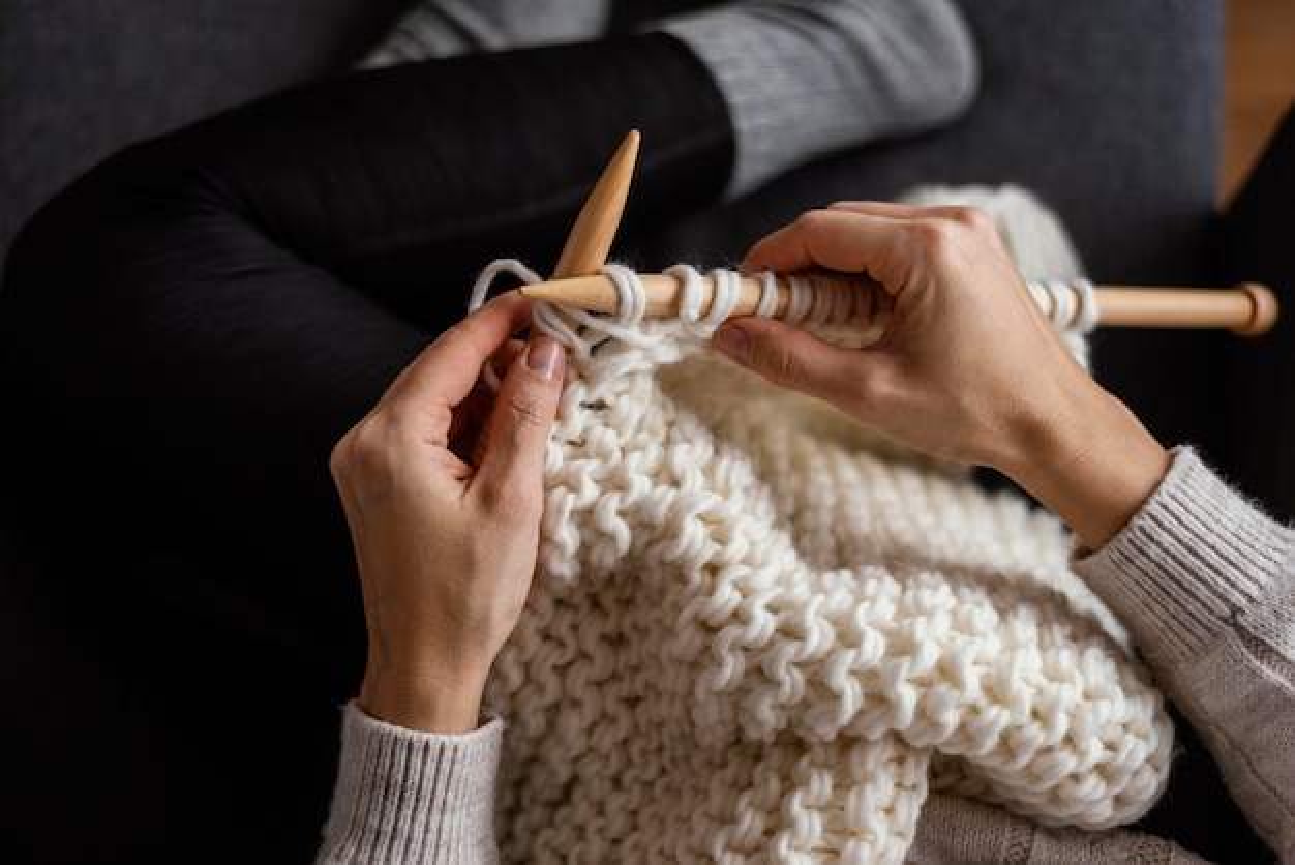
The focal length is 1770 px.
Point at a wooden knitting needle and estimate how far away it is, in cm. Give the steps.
Location: (1111, 299)
Edges: (528, 292), (1273, 311)
Size in pixels = √((1273 − 528)² + (311 − 292)²) = 745 px
Real size ≈ 29.0 cm
Depth = focal length × real size ÷ size in pixels = 1770 × 29.0 ÷ 745 = 68.9 cm
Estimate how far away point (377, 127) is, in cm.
72.4
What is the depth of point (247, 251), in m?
0.694
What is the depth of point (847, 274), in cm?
61.7
